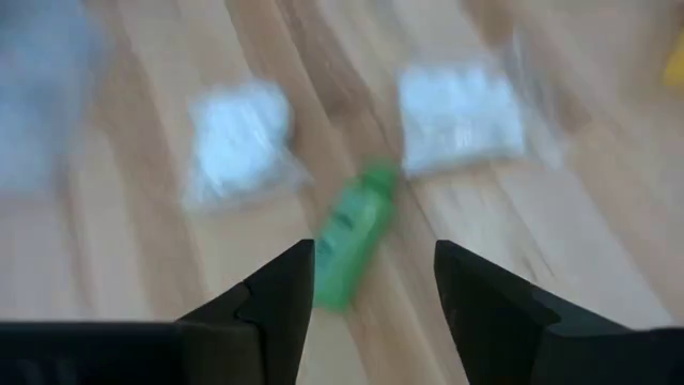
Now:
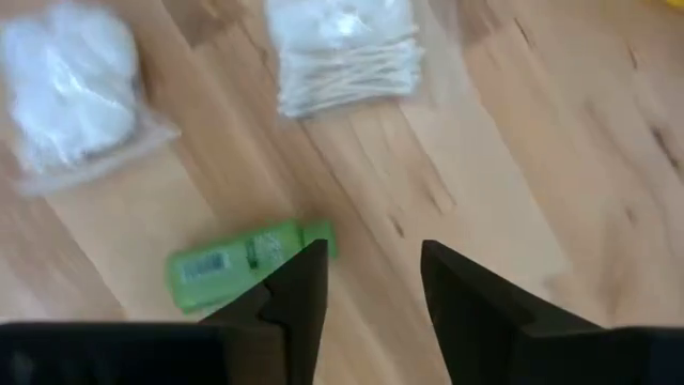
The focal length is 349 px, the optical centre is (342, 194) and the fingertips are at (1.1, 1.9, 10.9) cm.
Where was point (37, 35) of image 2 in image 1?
[230, 104]
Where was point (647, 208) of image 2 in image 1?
out of view
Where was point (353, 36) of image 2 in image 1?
[469, 112]
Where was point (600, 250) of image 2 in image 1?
out of view
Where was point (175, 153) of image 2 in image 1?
[300, 198]
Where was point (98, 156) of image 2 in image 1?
[242, 187]
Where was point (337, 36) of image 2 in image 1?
[456, 112]
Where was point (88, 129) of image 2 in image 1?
[242, 165]
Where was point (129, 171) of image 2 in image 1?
[260, 205]
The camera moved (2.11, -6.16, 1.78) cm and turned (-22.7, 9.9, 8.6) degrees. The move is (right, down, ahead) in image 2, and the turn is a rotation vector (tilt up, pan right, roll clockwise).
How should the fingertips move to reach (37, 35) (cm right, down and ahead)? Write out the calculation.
Same point in image 1: (230, 104)
Lens distortion: small
Without the rotation = (230, 104) rotated by (22.7, -9.9, -8.6) degrees = (96, -57)
Parallax in y = -57 - 35 = -92 px
Pixels from centre = -57 - 194 = -251 px
Depth = (focal length * move down - pixels from centre * move ahead) / parallax = (349 * (-6.16) - (-251) * 1.78) / (-92) = (-2149.84 - (-446.78)) / (-92) = -1703.06 / (-92) = 18.5 cm
Right of the camera ≈ -16.4 cm
Down from the camera ≈ -8.5 cm
From the fingertips = (right, down, depth) - fingertips = (-16.4, -8.5, 18.5) - (1.1, 1.9, 10.9) = (-17.5, -10.4, 7.6) cm
If I closed now, would that point be between the fingertips? no
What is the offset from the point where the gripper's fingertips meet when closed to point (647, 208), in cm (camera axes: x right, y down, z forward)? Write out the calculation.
Same point in image 1: out of view, so can't triangulate
Depth by eye ≈ 20.5 cm
Right of the camera ≈ 18.1 cm
Down from the camera ≈ 0.8 cm
From the fingertips = (right, down, depth) - fingertips = (18.1, 0.8, 20.5) - (1.1, 1.9, 10.9) = (17.0, -1.1, 9.6) cm
If I closed now, would that point be between the fingertips? no
